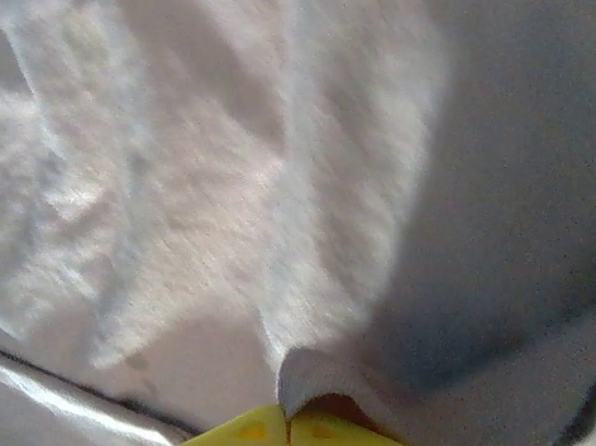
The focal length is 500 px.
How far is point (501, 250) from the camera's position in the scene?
0.123m

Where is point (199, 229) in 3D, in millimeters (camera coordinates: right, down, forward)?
(-33, 2, 166)

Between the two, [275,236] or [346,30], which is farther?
[275,236]

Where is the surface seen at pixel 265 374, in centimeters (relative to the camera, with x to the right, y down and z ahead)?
(-1.2, 5.3, 17.0)

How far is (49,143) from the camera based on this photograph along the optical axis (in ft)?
0.624

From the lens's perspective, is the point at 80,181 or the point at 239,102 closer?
the point at 239,102

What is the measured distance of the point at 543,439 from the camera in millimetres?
114

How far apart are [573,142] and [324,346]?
89 millimetres

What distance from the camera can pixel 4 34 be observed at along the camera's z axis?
18.6 cm

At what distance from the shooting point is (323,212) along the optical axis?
0.143m

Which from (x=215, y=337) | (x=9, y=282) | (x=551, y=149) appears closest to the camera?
(x=551, y=149)

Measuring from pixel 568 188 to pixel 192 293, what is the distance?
12.1 centimetres

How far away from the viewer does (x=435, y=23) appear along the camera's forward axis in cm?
11.7

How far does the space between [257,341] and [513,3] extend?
4.78 inches

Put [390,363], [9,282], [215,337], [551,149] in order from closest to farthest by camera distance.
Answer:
[551,149]
[390,363]
[215,337]
[9,282]

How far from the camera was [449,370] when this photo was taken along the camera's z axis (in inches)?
5.40

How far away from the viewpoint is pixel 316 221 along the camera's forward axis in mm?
145

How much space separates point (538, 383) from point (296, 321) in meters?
0.071

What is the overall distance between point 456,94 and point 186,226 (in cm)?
9.6

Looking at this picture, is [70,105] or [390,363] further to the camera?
[70,105]

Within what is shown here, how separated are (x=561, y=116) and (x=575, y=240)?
0.028 metres

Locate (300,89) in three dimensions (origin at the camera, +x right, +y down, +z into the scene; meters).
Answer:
(0.001, -0.036, 0.136)

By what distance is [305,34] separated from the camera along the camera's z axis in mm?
132
